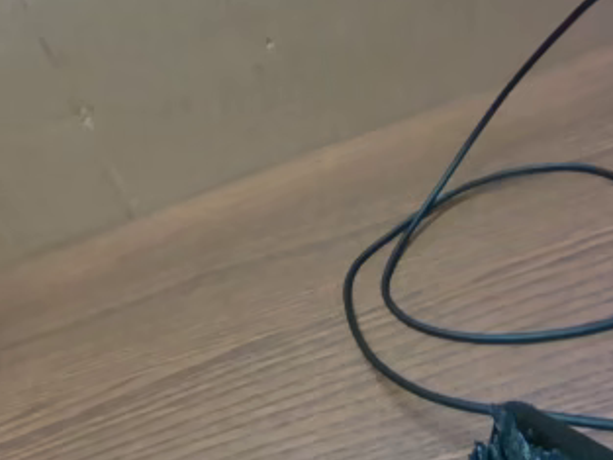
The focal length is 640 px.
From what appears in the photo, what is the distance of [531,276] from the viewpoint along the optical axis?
39.0cm

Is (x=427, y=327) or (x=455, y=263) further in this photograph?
(x=455, y=263)

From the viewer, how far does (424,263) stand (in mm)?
431

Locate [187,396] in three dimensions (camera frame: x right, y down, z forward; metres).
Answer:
(-0.074, 0.102, 0.389)

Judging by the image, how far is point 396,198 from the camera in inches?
20.09

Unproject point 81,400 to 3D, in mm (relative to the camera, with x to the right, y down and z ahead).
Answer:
(-153, 117, 419)

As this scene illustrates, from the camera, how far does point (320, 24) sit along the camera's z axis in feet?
1.900

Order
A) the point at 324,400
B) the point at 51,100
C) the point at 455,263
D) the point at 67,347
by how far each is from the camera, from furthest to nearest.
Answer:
the point at 51,100 > the point at 67,347 > the point at 455,263 > the point at 324,400

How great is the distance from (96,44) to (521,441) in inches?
21.96

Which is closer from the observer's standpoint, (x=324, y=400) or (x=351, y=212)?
(x=324, y=400)

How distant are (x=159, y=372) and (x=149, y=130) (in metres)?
0.277

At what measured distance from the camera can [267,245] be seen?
0.513 metres

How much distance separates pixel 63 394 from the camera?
0.429 meters

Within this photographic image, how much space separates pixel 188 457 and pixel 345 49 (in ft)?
1.284

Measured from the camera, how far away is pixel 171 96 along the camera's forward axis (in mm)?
595

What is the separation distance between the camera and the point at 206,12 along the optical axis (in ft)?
1.848

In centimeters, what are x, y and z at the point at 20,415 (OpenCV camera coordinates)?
(-20.1, 13.2, 42.5)

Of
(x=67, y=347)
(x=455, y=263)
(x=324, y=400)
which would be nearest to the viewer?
(x=324, y=400)

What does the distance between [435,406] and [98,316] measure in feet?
0.947

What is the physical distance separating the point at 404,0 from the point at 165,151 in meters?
0.260

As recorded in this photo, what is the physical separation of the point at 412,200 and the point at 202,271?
171mm

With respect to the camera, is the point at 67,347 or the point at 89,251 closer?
the point at 67,347

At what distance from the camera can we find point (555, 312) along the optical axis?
1.185 ft
